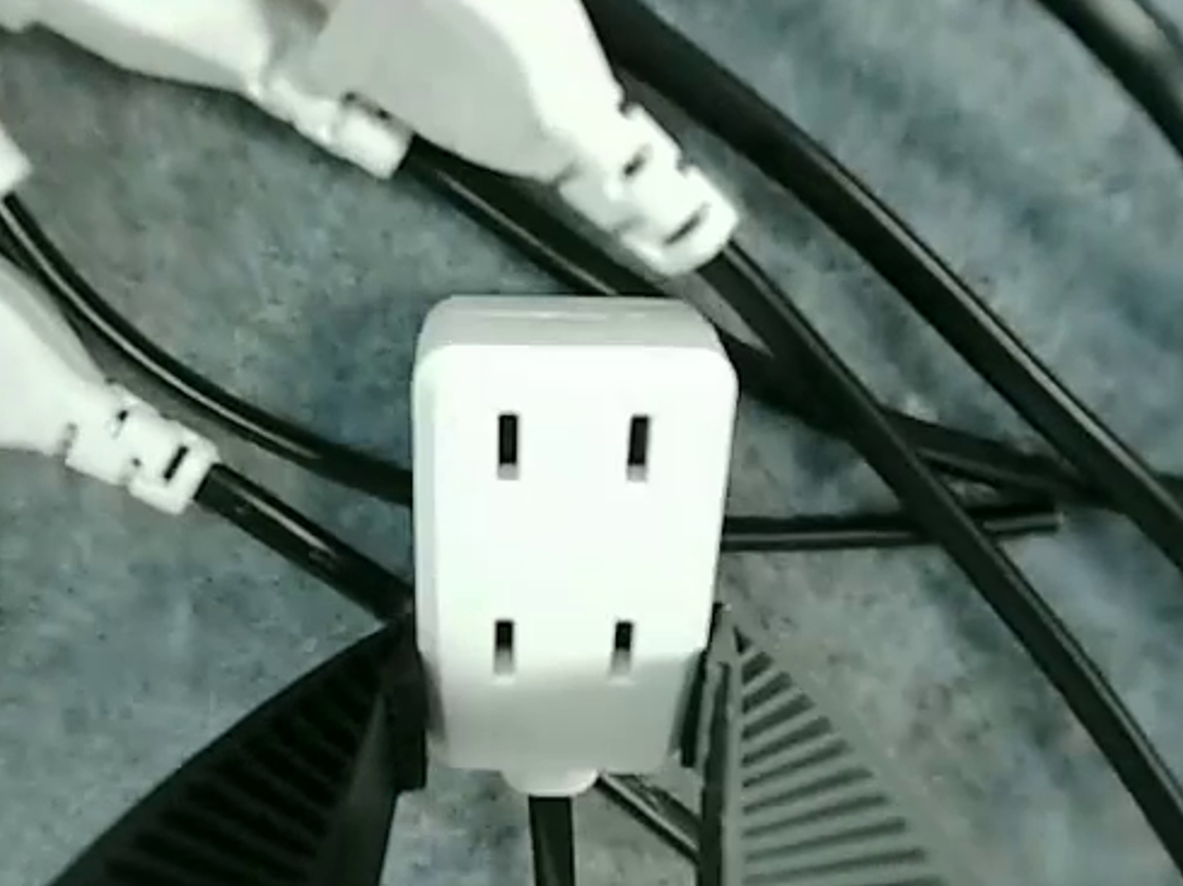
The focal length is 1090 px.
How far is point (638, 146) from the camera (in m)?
0.093
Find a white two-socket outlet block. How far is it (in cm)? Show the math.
Location: (573, 418)
Edge pixels: (416, 545), (718, 545)
Span in pixels = 718 - 416 = 302 px
Real span: about 2.9 cm
Distance from the camera = focal length * real span / span in pixels = 1090 * 2.9 / 302 = 10.5 cm
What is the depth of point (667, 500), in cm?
10.2
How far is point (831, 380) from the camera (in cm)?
10.9
